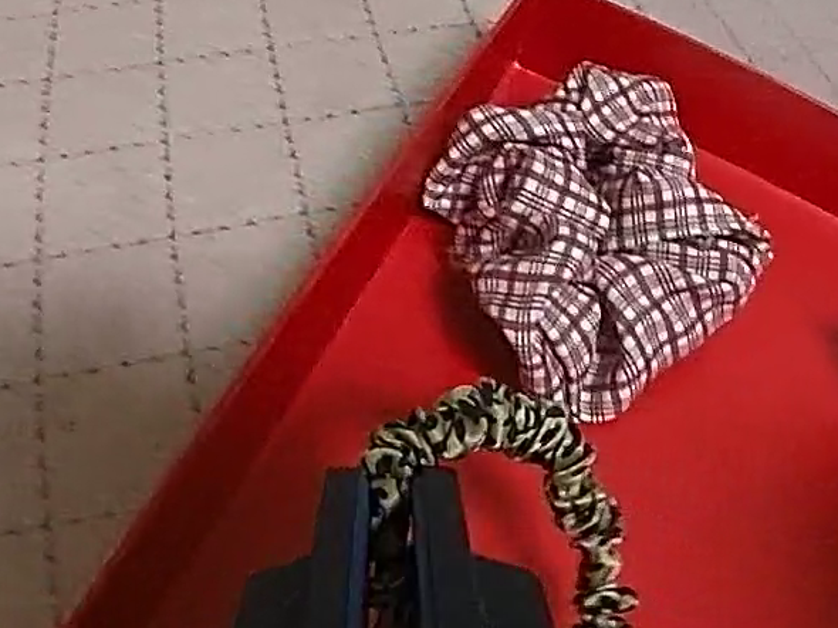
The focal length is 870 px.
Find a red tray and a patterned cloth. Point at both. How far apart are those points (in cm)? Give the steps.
Red tray: at (800, 556), depth ~ 17.7 cm
Patterned cloth: at (595, 247), depth ~ 19.0 cm
Gap in the image plane ~ 8.5 cm
Depth gap = 19.0 - 17.7 = 1.3 cm
Distance = sqrt(gap in the image plane**2 + depth gap**2) = sqrt(8.5**2 + 1.3**2) = 8.6 cm
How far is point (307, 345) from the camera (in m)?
0.178
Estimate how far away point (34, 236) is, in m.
0.208
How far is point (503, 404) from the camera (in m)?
0.134
